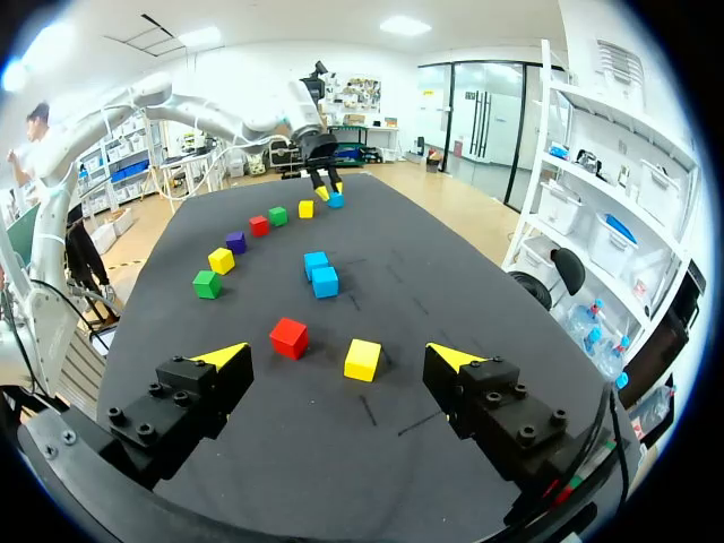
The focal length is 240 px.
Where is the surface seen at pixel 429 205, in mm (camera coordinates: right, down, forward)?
(969, -688, 2634)

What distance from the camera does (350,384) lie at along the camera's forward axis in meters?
0.22

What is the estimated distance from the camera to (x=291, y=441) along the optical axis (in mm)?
168

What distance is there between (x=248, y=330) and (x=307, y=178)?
639mm

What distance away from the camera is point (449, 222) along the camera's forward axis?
2297 mm

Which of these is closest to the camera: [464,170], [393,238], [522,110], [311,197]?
[393,238]

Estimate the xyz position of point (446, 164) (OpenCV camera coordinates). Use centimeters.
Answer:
(190.3, -190.0, 401.3)

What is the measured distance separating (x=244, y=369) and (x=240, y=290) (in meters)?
0.26

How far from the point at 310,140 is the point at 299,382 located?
0.52m

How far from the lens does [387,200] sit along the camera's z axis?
0.64 m

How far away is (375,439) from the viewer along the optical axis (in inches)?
6.80

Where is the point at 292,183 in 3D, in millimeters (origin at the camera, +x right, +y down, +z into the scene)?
(-177, -262, 740)

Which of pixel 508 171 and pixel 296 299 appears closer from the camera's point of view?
pixel 296 299

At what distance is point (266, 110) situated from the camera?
20.48 inches

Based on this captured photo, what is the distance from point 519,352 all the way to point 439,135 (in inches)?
188.84

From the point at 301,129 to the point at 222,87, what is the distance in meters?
4.08

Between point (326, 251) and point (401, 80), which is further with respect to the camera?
point (401, 80)

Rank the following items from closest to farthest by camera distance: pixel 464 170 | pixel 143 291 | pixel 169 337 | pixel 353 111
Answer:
pixel 169 337
pixel 143 291
pixel 464 170
pixel 353 111

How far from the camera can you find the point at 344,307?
1.030 feet

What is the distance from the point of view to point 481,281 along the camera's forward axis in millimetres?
362

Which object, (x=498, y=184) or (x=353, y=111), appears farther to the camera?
(x=353, y=111)

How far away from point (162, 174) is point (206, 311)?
4.26 meters

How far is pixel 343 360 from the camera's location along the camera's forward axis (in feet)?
0.81
